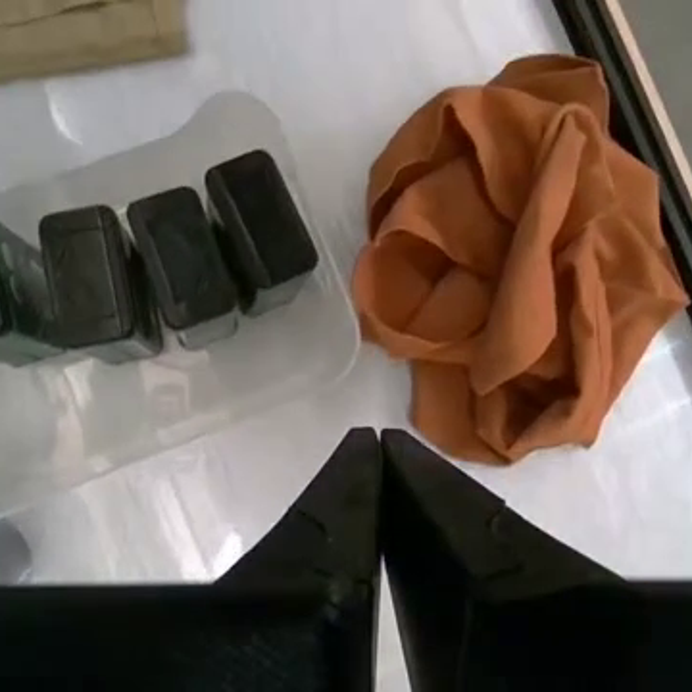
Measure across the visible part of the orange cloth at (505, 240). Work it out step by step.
Real span ≈ 19.0 cm
Edge pixels: (465, 84), (558, 445)
Span in pixels = √((558 - 465)² + (445 - 84)²) = 373 px
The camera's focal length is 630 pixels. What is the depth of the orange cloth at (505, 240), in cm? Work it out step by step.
Distance = focal length · real span / span in pixels = 630 · 19.0 / 373 = 32.1 cm
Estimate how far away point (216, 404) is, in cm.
34.3
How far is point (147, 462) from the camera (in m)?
0.335
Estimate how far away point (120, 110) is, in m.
0.350
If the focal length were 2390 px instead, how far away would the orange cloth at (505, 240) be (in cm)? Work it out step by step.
Distance = focal length · real span / span in pixels = 2390 · 19.0 / 373 = 121.7 cm
